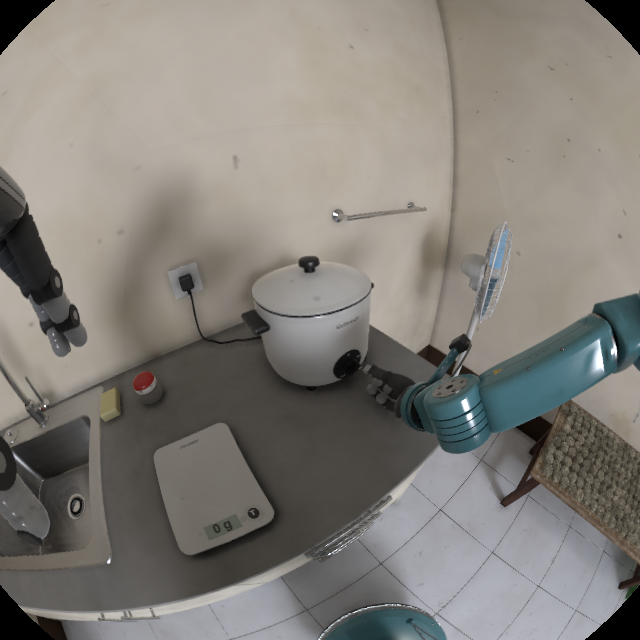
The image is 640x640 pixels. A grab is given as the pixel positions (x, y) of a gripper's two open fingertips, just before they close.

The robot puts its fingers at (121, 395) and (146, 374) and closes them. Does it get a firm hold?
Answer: No

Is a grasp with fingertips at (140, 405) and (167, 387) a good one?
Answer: No

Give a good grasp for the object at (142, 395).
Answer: [[135, 397], [160, 378]]

